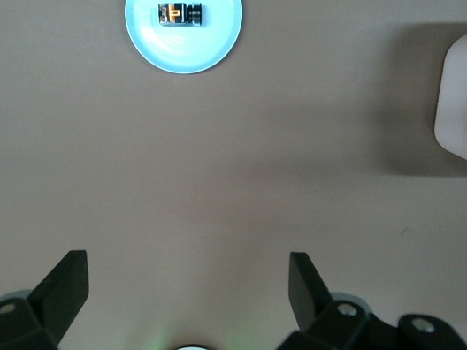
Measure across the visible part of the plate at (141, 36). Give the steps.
Real size ≈ 18.7 cm
Edges: (125, 11), (242, 11)
Apparent size = 242 − 125 = 117 px
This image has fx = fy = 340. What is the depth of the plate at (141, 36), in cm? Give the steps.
Distance from the camera = focal length × real size / apparent size = 340 × 18.7 / 117 = 54.3 cm
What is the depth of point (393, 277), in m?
0.648
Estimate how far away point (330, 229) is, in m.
0.630
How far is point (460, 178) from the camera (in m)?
0.602
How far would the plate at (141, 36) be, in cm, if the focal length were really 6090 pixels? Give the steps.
Distance from the camera = focal length × real size / apparent size = 6090 × 18.7 / 117 = 973.4 cm
